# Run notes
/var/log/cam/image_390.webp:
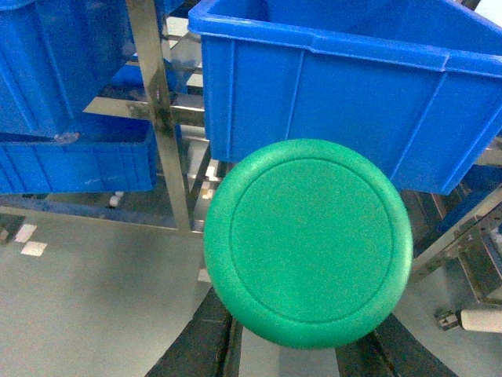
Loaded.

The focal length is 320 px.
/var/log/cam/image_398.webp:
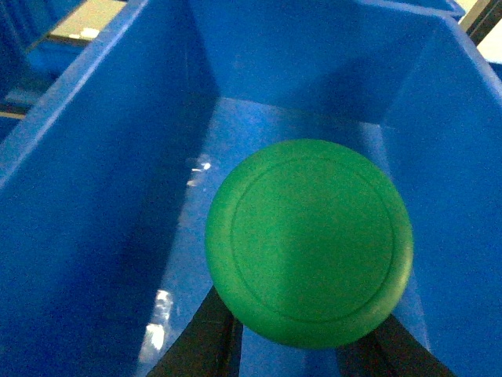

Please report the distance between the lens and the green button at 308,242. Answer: 6.4 cm.
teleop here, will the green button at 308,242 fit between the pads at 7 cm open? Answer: Yes.
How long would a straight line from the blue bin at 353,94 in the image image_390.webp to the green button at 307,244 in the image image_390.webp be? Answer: 28.9 cm.
